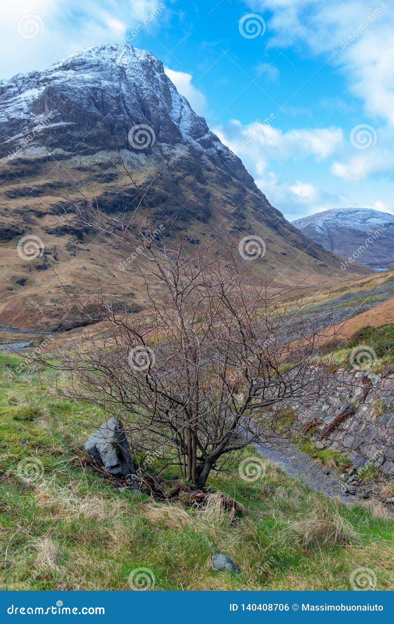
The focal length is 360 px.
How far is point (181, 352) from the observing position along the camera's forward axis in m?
4.48

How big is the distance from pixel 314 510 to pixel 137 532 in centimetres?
262

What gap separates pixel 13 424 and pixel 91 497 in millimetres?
2223

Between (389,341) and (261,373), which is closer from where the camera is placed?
(261,373)

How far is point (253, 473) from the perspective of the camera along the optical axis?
7.54 metres

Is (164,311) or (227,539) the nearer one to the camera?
(227,539)

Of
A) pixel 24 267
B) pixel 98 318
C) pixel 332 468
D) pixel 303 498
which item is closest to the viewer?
pixel 98 318

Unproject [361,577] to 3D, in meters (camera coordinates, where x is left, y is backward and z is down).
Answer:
(-1.46, -3.21, 2.37)

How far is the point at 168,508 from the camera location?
4230 mm

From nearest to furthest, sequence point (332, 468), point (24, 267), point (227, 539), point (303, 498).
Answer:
1. point (227, 539)
2. point (303, 498)
3. point (332, 468)
4. point (24, 267)

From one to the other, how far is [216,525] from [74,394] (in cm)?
277

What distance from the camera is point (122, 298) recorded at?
5734 mm

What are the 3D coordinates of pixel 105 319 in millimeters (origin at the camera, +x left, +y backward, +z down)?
(1110, -4352, 91)

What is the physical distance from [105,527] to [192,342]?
2.21 meters

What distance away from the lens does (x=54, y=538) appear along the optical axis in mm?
3344

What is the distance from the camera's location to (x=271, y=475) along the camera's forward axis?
7773 mm

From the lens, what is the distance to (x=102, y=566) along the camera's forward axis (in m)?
3.03

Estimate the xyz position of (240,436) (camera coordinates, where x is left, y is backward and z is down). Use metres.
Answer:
(-0.69, -5.75, 1.98)

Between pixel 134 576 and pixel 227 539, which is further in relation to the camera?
pixel 227 539

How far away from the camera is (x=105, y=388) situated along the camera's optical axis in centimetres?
519

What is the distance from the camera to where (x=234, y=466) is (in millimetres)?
7547

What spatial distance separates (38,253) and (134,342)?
221ft
